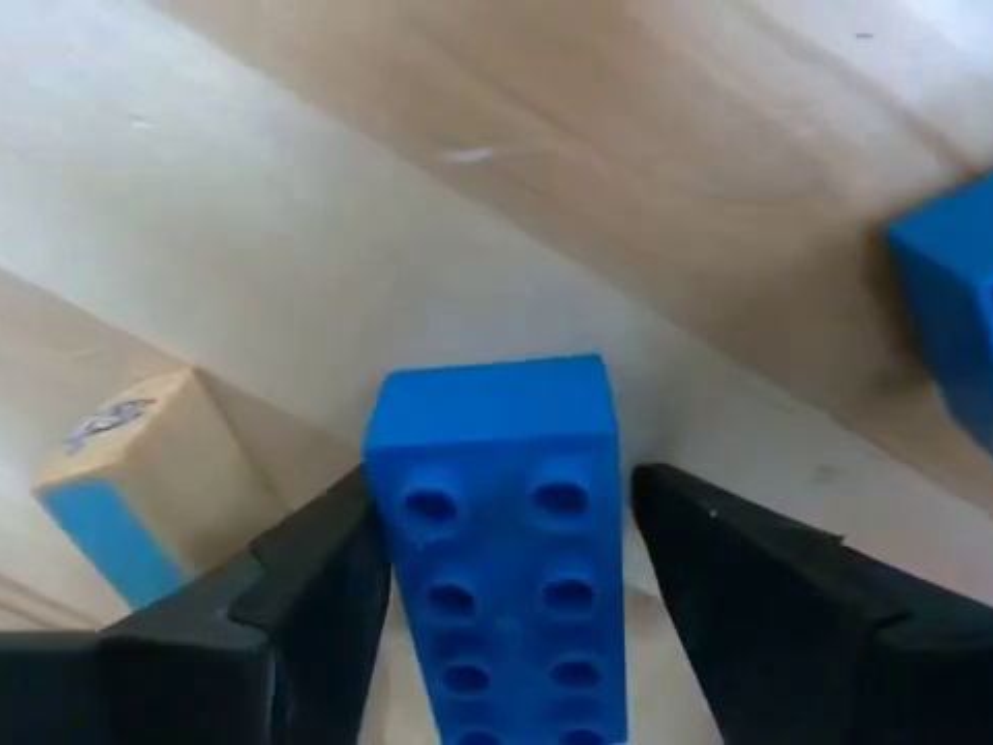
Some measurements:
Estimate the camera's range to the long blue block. 0.09 m.
